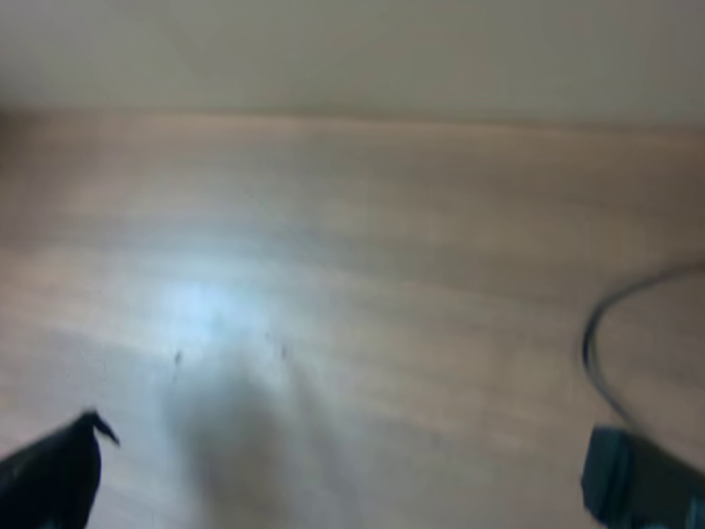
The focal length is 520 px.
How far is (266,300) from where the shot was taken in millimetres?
623

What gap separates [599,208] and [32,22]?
80.6cm

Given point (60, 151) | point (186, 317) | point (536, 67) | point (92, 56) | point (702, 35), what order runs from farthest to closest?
point (60, 151) → point (92, 56) → point (186, 317) → point (536, 67) → point (702, 35)

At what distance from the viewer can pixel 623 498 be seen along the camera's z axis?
0.086 meters

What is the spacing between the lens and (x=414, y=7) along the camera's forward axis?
21.74 inches

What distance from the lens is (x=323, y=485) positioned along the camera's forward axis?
0.512 metres

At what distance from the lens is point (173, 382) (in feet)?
2.006

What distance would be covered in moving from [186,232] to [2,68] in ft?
1.602

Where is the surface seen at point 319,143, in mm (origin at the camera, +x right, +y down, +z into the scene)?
(-46, -166, 706)

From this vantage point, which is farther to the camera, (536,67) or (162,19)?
(162,19)

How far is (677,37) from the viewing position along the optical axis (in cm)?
50.5

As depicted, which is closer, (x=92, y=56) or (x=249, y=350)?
(x=249, y=350)

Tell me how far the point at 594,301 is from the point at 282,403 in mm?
342

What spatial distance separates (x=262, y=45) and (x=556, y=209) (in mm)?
419

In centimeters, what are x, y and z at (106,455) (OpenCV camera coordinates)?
(-28.6, 22.3, 59.5)

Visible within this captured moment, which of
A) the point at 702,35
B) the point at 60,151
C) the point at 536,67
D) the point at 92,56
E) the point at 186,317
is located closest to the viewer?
the point at 702,35

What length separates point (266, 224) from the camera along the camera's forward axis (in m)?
0.672

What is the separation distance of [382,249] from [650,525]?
20.90 inches

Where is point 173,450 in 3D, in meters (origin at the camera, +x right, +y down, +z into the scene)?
(-0.201, 0.209, 0.574)

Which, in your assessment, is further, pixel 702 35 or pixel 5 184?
pixel 5 184

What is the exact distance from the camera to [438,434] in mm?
503

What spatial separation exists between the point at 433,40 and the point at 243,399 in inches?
18.23

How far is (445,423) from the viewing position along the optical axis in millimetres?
505
